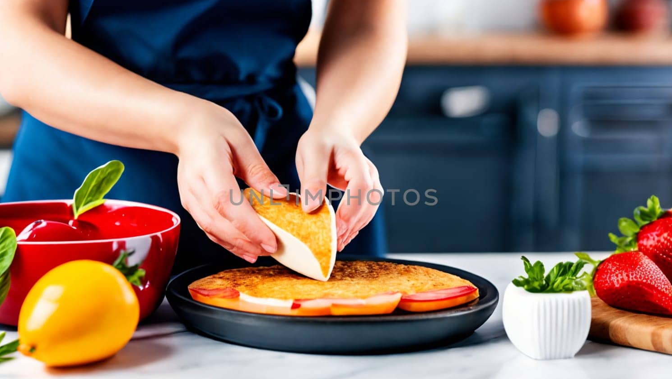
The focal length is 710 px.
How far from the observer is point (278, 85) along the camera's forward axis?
1.22 m

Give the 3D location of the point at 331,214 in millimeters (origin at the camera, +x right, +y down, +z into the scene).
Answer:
(-6, 31, 864)

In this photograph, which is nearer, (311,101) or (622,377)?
(622,377)

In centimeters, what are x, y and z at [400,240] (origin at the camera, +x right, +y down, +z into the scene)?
(27, 21, 294)

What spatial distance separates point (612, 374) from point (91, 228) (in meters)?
0.61

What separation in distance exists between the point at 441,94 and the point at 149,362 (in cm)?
231

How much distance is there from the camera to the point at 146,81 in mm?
900

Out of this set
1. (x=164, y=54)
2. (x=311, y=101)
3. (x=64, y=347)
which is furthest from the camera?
(x=311, y=101)

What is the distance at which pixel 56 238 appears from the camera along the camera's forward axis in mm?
785

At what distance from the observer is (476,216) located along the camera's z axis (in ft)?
9.57

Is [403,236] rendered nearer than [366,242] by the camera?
No

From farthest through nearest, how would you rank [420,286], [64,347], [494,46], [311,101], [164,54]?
[494,46] > [311,101] > [164,54] > [420,286] > [64,347]

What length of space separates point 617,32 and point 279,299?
317 centimetres

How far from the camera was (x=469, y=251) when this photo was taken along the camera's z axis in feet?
9.67

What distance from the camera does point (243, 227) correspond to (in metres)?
0.83

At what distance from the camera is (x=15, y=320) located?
775 millimetres

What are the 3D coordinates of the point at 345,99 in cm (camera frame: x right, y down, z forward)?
(1, -13, 104)

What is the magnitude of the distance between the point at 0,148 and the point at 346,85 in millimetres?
2125

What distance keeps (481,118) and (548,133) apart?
0.28 m

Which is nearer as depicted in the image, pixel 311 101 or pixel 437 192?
pixel 311 101

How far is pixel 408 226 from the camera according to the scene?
292 centimetres

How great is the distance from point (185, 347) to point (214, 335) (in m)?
0.03

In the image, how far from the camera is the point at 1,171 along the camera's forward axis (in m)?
2.69
